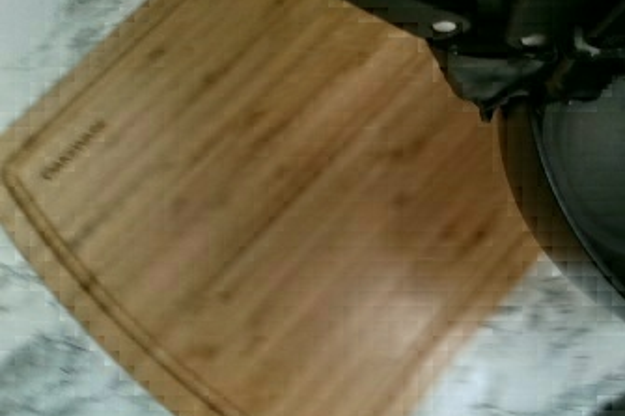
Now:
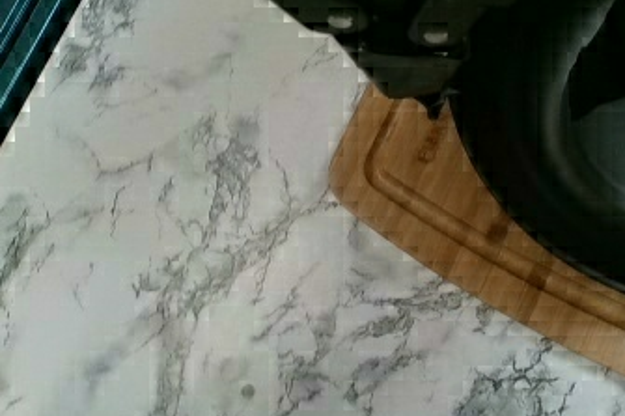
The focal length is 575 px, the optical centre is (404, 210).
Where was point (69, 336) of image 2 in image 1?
out of view
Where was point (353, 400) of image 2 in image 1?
out of view
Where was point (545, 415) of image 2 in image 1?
[68, 369]
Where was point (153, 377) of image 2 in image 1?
out of view
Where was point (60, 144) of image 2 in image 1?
out of view
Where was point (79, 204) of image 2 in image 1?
out of view
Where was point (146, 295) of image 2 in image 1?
out of view
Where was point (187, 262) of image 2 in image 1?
out of view
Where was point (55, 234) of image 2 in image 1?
out of view
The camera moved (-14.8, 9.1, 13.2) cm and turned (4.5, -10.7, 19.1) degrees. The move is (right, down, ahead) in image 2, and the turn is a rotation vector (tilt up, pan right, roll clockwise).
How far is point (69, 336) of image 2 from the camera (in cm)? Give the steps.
Same point in image 1: out of view, so can't triangulate
Estimated depth ≈ 29.4 cm
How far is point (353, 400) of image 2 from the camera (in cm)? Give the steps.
Same point in image 1: out of view, so can't triangulate
Estimated depth ≈ 25.5 cm
